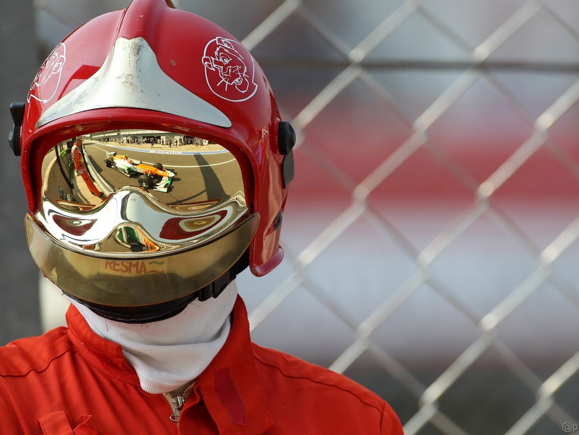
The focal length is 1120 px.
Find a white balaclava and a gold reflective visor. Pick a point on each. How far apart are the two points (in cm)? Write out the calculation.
White balaclava: pixel (169, 341), depth ≈ 109.0 cm
Gold reflective visor: pixel (136, 271), depth ≈ 103.4 cm
Gap in the image plane ≈ 7.5 cm
Depth gap = 109.0 - 103.4 = 5.6 cm
Distance = sqrt(gap in the image plane^2 + depth gap^2) = sqrt(7.5^2 + 5.6^2) = 9.4 cm
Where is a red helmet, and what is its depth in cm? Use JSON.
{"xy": [151, 102], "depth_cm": 102.7}
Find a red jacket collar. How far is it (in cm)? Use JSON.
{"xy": [211, 384], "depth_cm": 108.3}
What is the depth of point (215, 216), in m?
1.079
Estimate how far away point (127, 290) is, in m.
1.032
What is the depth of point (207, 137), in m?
1.065
